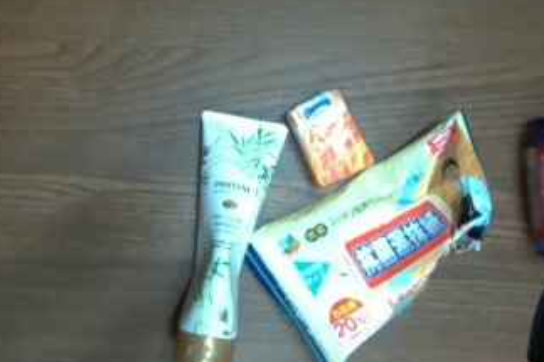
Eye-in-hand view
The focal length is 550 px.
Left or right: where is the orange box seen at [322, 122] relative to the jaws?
Hmm, right.
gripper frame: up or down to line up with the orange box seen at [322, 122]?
In gripper coordinates, the vertical direction toward the orange box seen at [322, 122] is down.
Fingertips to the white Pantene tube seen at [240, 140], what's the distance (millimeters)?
Around 386 millimeters, I'd say.
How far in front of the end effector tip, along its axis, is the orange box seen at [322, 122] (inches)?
About 14 inches, forward only.
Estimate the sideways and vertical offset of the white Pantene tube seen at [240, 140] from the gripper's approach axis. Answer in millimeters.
Move the gripper 6 millimeters right and 152 millimeters down.
